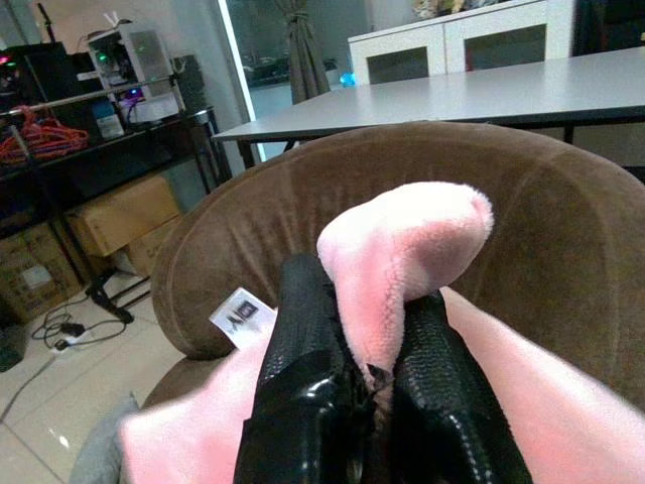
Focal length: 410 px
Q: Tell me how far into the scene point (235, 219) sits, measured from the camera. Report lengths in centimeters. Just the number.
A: 81.7
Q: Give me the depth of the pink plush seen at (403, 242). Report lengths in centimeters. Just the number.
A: 6.1
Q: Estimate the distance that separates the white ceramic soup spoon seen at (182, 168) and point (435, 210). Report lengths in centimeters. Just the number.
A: not visible
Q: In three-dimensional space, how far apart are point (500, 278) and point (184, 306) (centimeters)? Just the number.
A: 55.4
